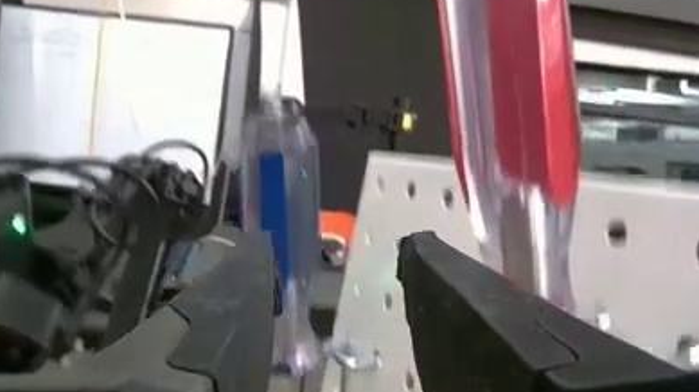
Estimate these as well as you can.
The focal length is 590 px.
1. Which way, and how far, should the hand shift sideways to be centered on the red screwdriver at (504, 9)? (in mm)
right 29 mm
2. What advance is still needed to bring the fingertips level with the red screwdriver? (in mm)
14 mm
3. If I want the jaws centered on the red screwdriver vertically in the wrist view, how far up or down do I go? (in mm)
up 43 mm
